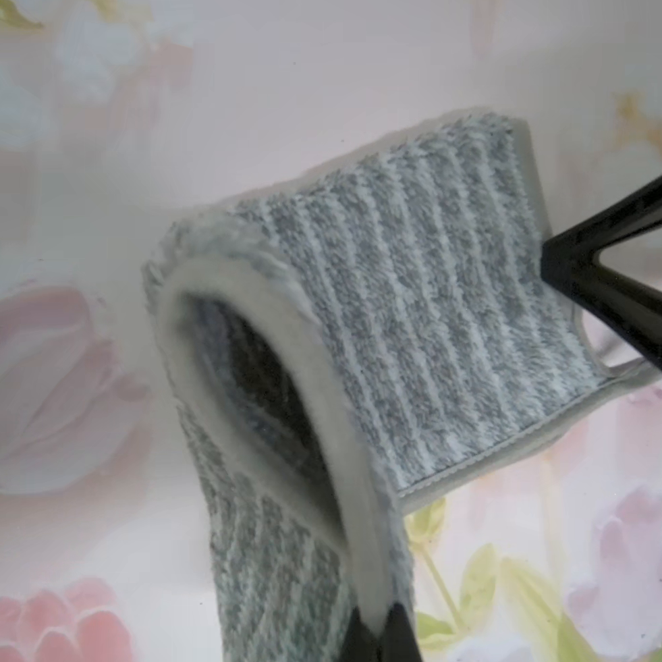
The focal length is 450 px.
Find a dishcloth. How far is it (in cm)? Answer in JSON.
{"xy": [376, 353], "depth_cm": 17.7}
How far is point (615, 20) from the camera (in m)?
0.189
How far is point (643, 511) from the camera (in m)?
0.207
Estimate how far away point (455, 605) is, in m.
0.191
